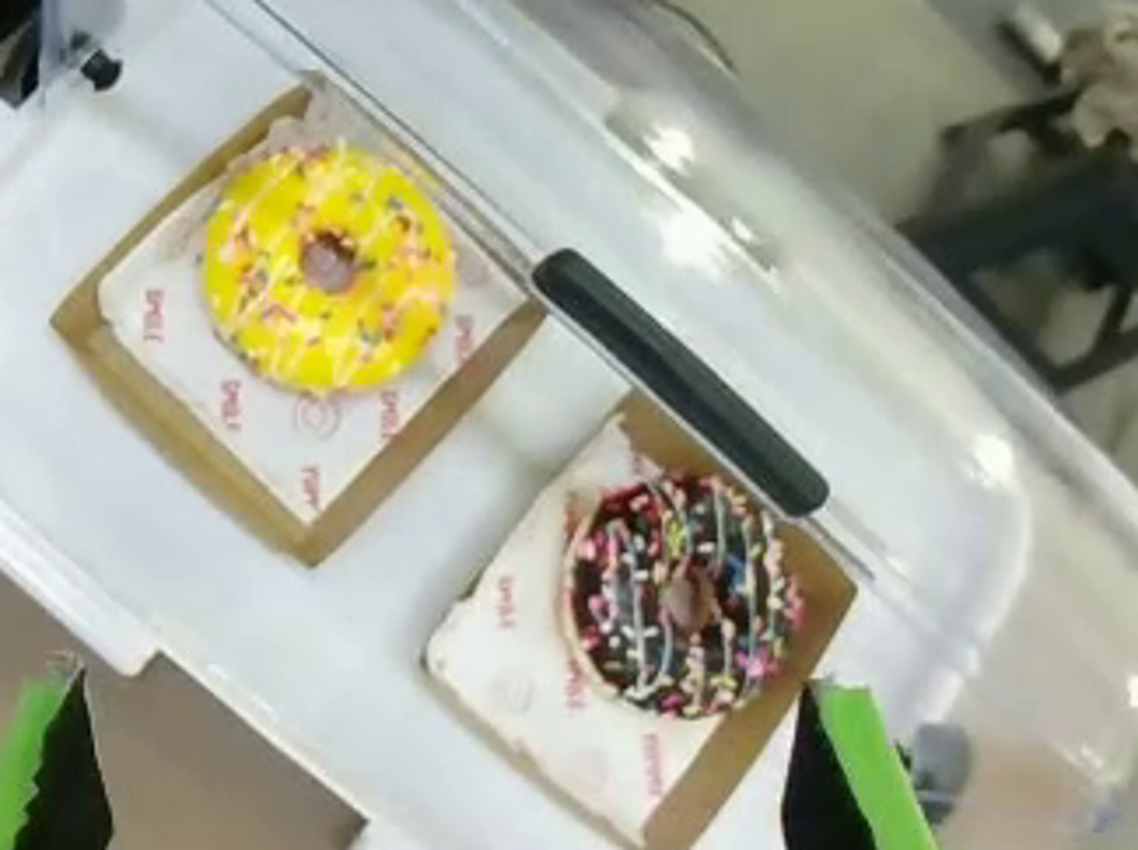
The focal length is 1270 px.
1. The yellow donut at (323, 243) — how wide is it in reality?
9.2 centimetres
